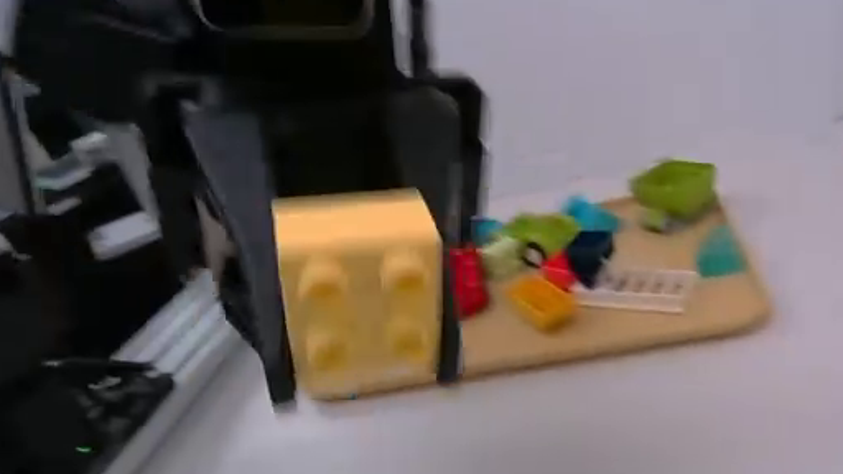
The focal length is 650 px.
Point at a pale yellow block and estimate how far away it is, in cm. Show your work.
Position in the image: (359, 255)
Edges: (353, 194), (374, 381)
Apparent size = sqrt((374 - 353)^2 + (381 - 194)^2) = 188 px
Actual size ≈ 4.1 cm
Depth = focal length * actual size / apparent size = 650 * 4.1 / 188 = 14.2 cm
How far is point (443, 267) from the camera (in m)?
0.149
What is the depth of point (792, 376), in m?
0.413
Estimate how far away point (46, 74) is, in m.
0.251
